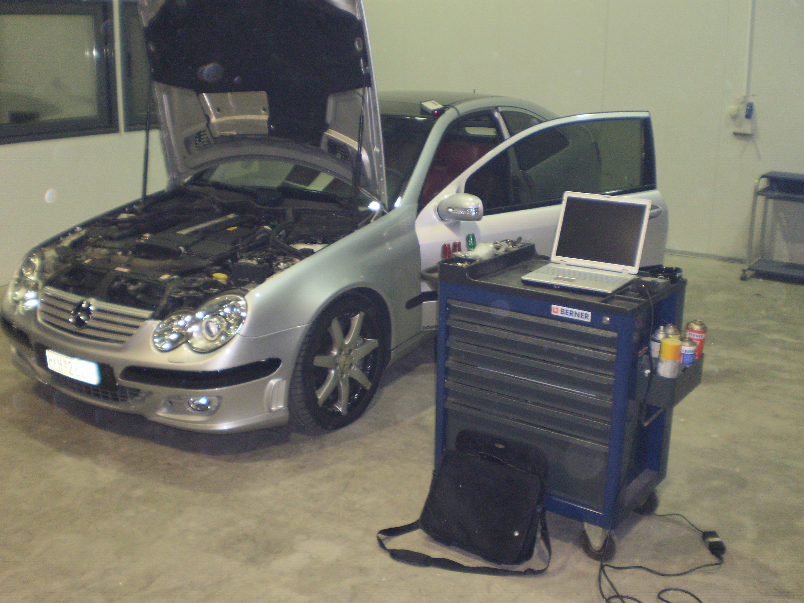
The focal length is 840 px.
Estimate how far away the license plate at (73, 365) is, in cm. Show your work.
Edge pixels: (46, 360), (100, 375)
Physical span ≈ 23.3 cm
Apparent span = √((100 − 46)² + (375 − 360)²) = 56 px
Distance from the camera = focal length × physical span / apparent span = 840 × 23.3 / 56 = 349.5 cm
